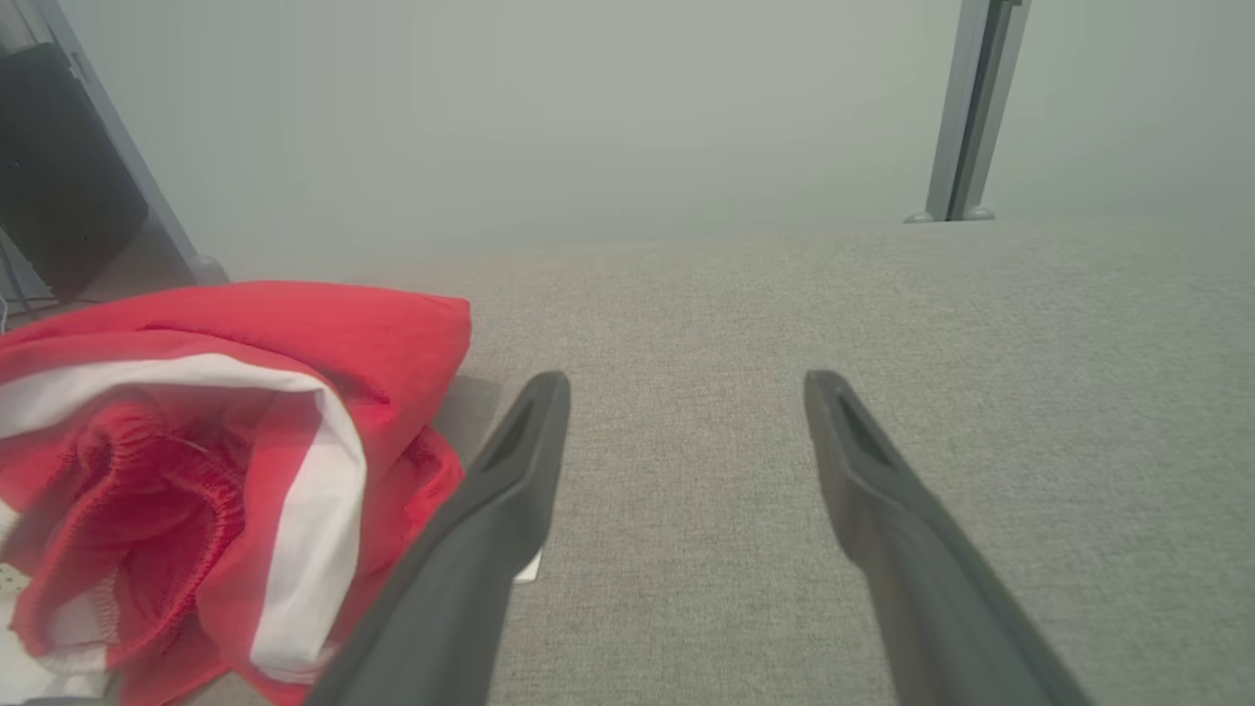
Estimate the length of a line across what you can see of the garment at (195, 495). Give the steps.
True span ≈ 13.9 cm
Endpoints: (175, 290), (214, 680)
Apparent span = √((214 - 175)² + (680 - 290)²) = 392 px
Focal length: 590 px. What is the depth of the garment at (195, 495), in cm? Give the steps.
Depth = focal length × true span / apparent span = 590 × 13.9 / 392 = 20.9 cm
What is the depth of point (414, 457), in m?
0.24
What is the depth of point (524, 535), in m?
0.08
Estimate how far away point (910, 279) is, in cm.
36.9
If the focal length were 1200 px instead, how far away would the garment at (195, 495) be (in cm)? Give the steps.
Depth = focal length × true span / apparent span = 1200 × 13.9 / 392 = 42.6 cm
